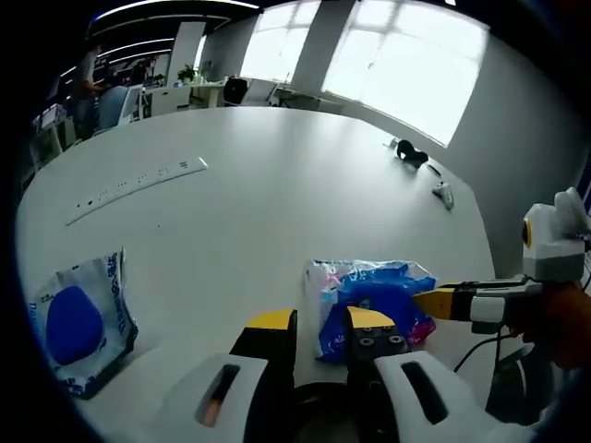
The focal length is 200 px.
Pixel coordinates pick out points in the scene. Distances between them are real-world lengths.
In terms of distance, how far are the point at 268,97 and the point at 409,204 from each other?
2.35 meters

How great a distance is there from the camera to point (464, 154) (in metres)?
1.46

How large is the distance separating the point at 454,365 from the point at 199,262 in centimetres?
31.3

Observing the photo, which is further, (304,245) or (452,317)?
(304,245)

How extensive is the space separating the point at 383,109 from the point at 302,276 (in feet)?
7.79

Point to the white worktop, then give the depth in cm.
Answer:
(277, 203), 27.6 cm

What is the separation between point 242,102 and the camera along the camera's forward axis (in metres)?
1.75

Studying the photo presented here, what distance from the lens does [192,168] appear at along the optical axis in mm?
284

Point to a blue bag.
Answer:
[374,295]

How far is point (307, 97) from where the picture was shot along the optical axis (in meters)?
2.04

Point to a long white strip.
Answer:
(139, 178)

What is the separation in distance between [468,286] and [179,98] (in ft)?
10.96

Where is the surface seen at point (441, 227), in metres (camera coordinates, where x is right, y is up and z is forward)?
(0.297, 0.000, 0.386)

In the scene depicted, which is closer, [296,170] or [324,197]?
[324,197]

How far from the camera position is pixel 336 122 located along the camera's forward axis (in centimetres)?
96.2

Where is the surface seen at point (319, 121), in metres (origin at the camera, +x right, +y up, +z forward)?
(0.028, 0.510, 0.844)

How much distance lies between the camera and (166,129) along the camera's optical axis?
0.40 m

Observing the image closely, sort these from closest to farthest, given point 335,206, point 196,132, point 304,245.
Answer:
point 304,245
point 335,206
point 196,132

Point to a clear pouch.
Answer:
(78, 317)

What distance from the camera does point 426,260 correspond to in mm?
276

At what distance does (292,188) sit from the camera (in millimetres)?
316
